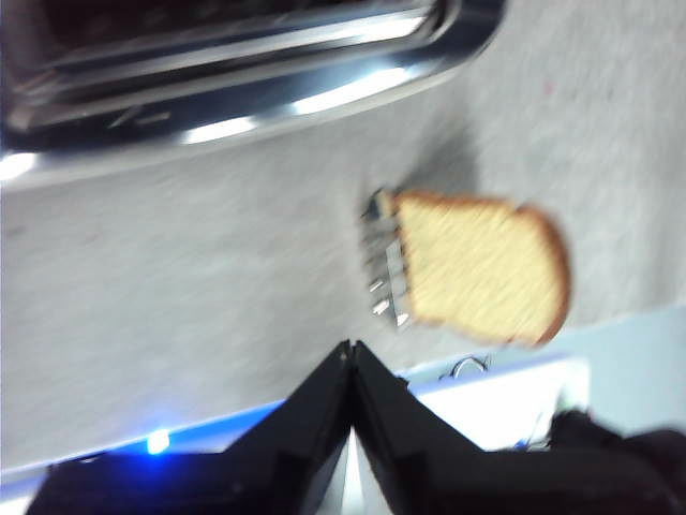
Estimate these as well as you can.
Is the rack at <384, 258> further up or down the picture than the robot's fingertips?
Up.
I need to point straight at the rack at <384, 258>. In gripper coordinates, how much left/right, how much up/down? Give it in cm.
2.9 right and 7.5 down
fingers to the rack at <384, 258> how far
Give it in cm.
28.8
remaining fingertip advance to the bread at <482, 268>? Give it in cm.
21.9
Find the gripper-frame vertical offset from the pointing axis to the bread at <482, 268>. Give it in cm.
6.1 down
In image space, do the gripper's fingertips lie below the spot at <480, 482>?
No.
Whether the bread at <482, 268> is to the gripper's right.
Yes.
